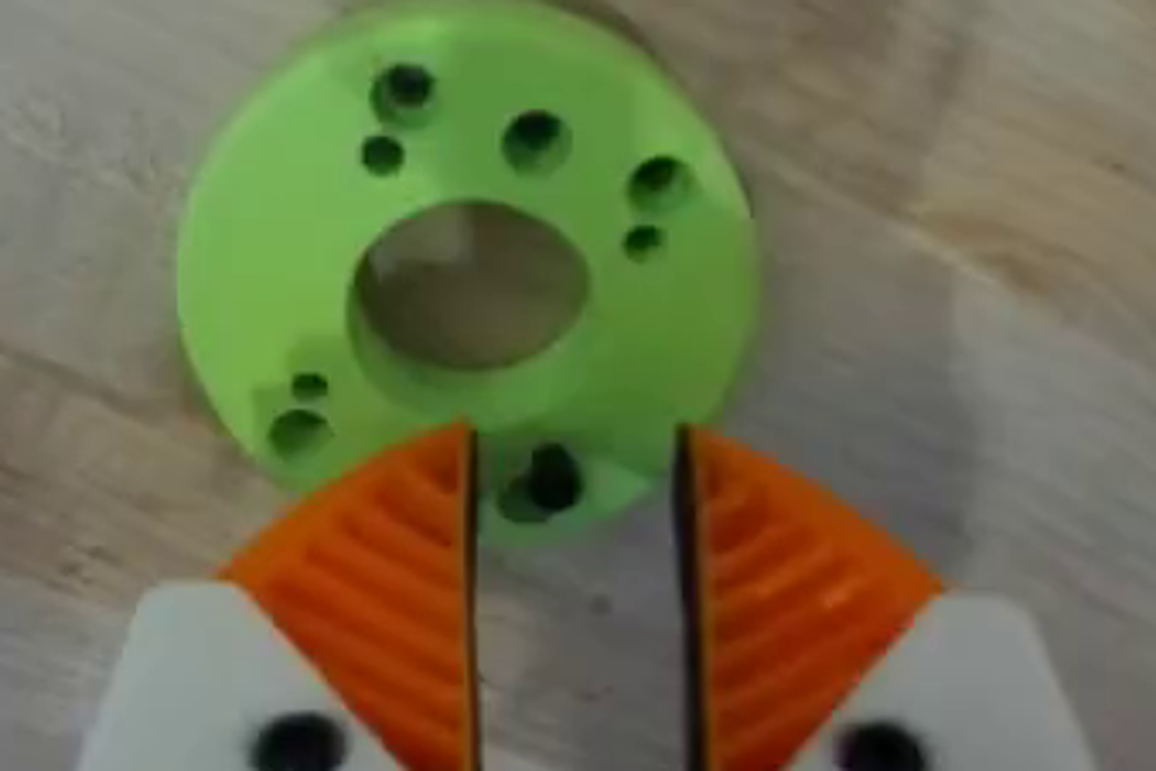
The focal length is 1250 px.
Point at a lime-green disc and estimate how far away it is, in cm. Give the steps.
Position in the image: (465, 97)
Endpoints: (196, 184), (749, 334)
Size in the image = sqrt((749 - 196)**2 + (334 - 184)**2) = 573 px
Actual size ~ 8.4 cm
Depth = focal length * actual size / size in the image = 1250 * 8.4 / 573 = 18.3 cm
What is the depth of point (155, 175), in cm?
19.4
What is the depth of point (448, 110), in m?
0.17
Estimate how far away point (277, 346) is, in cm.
18.8
